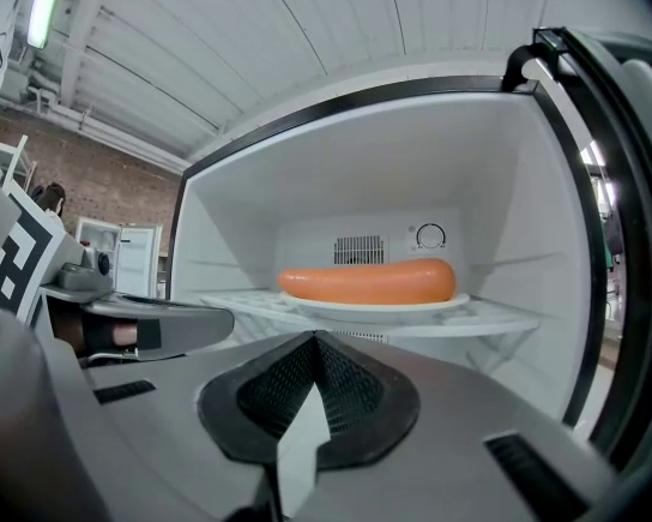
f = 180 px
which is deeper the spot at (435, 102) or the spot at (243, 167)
The spot at (243, 167)

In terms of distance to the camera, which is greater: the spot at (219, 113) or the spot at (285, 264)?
The spot at (219, 113)

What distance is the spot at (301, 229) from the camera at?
350 mm

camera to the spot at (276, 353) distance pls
82 mm

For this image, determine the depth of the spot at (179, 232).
197 mm

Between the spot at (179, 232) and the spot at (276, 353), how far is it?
221 mm

